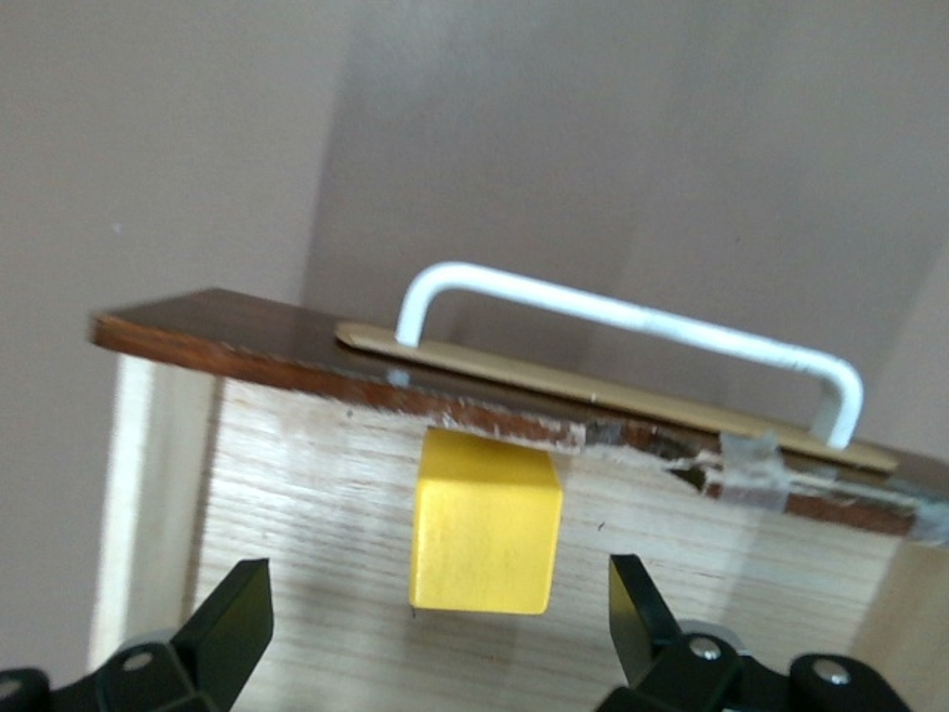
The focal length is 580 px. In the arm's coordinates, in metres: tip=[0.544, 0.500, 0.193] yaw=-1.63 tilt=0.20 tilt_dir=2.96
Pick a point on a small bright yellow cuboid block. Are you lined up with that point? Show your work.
Small bright yellow cuboid block: pixel (490, 496)
Spot straight below the gripper: (445, 519)
Offset right in the image ~ 0.014 m
Offset up in the image ~ 0.009 m
Image right, in the arm's axes = (cos(yaw), sin(yaw)) = (cos(-1.63), sin(-1.63)) = (-0.059, -0.998)
Image up, in the arm's axes = (-sin(yaw), cos(yaw)) = (0.998, -0.059)
Move = offset right * image right + offset up * image up = 0.014 * (-0.059, -0.998) + 0.009 * (0.998, -0.059) = (0.008, -0.015) m
Goal = tip + move = (0.544, 0.500) + (0.008, -0.015) = (0.552, 0.485) m
Distance to move = sqrt(0.008**2 + (-0.015)**2) = 0.017 m
Lined up (within 0.02 m)? 0.017 < 0.02, so yes
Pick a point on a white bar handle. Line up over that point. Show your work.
White bar handle: pixel (838, 414)
Spot straight below the gripper: (445, 519)
Offset right in the image ~ 0.136 m
Offset up in the image ~ 0.027 m
Image right, in the arm's axes = (cos(yaw), sin(yaw)) = (cos(-1.63), sin(-1.63)) = (-0.059, -0.998)
Image up, in the arm's axes = (-sin(yaw), cos(yaw)) = (0.998, -0.059)
Move = offset right * image right + offset up * image up = 0.136 * (-0.059, -0.998) + 0.027 * (0.998, -0.059) = (0.019, -0.137) m
Goal = tip + move = (0.544, 0.500) + (0.019, -0.137) = (0.563, 0.363) m
Distance to move = sqrt(0.019**2 + (-0.137)**2) = 0.138 m
Lined up to begin with (within 0.02 m)? 0.138 >= 0.02, so no
